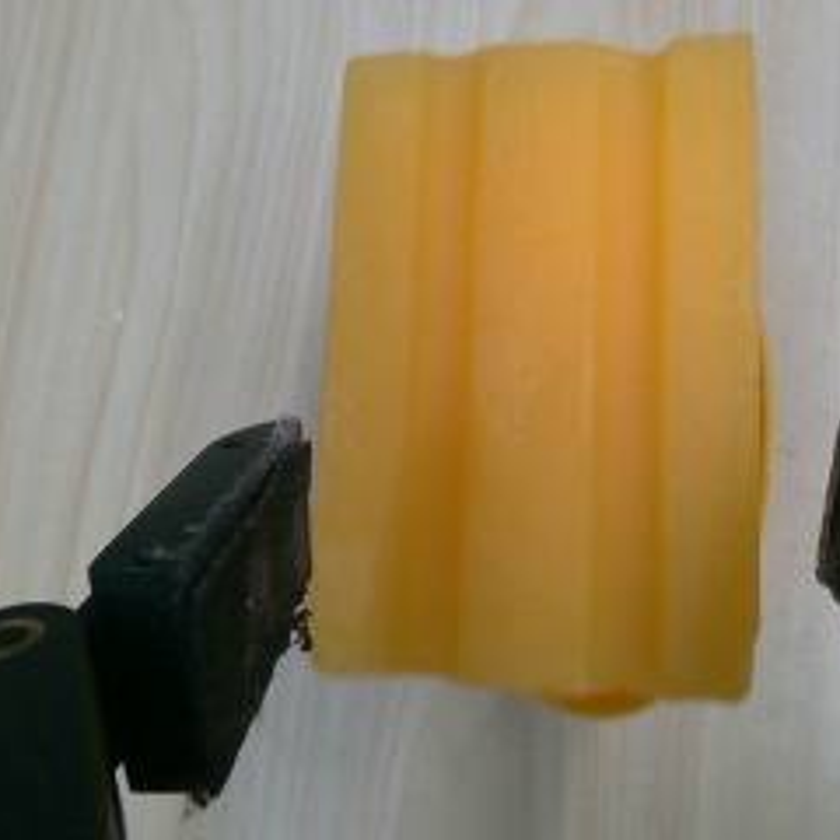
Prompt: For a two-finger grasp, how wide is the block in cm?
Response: 7.0 cm

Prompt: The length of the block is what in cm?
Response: 10.5 cm

